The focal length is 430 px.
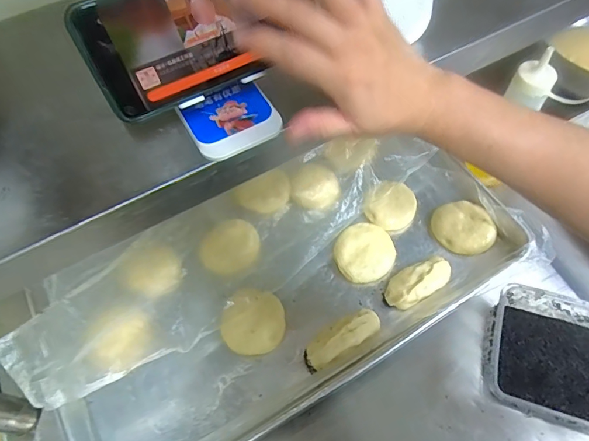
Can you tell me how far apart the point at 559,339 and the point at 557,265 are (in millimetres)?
116

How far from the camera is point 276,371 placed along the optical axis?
539 millimetres

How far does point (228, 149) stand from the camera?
1.107 feet

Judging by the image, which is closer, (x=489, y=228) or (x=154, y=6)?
(x=154, y=6)

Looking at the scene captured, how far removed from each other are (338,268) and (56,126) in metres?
0.37

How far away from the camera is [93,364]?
0.44 metres

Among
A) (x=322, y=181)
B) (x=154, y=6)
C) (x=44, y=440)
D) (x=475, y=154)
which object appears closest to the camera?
(x=154, y=6)

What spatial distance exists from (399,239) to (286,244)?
166 mm

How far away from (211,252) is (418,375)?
32.1 cm

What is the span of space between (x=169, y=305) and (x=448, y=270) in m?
0.36

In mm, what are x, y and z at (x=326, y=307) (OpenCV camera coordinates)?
(43, 118, 577)

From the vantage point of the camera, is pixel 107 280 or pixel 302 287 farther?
pixel 302 287

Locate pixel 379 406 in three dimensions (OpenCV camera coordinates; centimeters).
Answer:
(10.3, 22.5, 51.3)

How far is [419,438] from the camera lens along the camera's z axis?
1.613 feet

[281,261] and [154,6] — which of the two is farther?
[281,261]

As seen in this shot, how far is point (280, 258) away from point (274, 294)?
2.17 inches

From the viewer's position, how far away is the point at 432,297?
0.57 m

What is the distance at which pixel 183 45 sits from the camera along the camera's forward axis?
298 millimetres

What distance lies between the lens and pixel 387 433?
0.50 meters

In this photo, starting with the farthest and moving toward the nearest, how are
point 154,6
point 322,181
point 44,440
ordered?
1. point 322,181
2. point 44,440
3. point 154,6

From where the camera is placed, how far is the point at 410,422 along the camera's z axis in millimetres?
501

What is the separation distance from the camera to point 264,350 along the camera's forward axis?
1.797 ft

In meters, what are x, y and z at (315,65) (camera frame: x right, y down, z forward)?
(0.014, -0.102, 0.283)
